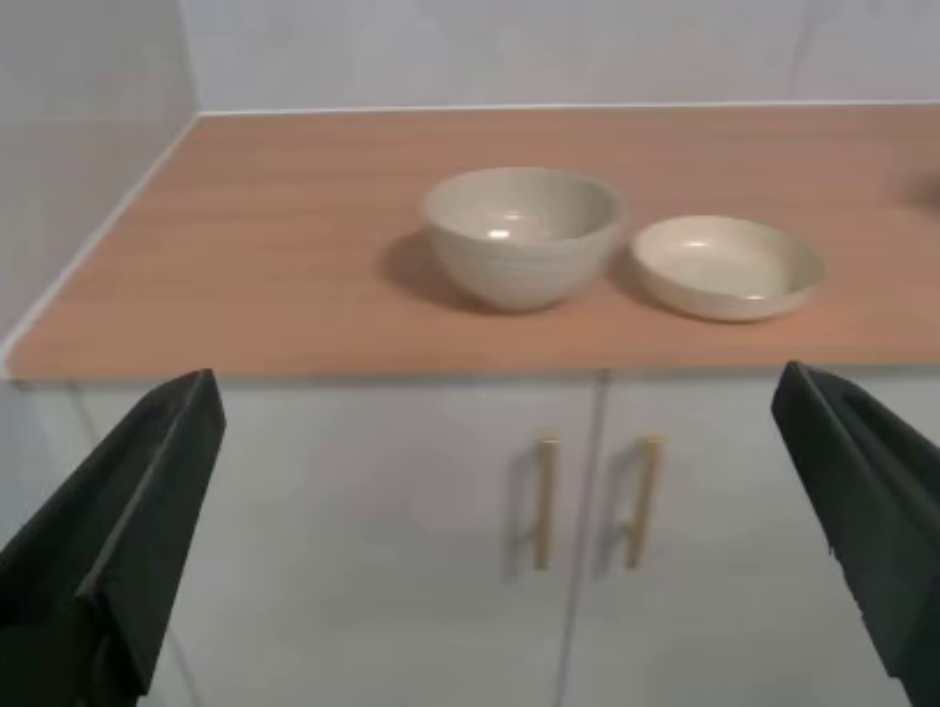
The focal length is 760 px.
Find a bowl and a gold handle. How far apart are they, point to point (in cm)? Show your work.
Bowl: pixel (524, 221), depth: about 59.7 cm
Gold handle: pixel (651, 446), depth: about 57.5 cm
Difference in the image plane: about 20.1 cm
Depth difference = 59.7 - 57.5 = 2.2 cm
Distance = sqrt(difference in the image plane^2 + depth difference^2) = sqrt(20.1^2 + 2.2^2) = 20.2 cm
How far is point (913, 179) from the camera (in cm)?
81.1
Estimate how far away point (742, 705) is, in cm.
81.9
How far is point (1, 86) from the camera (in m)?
0.499
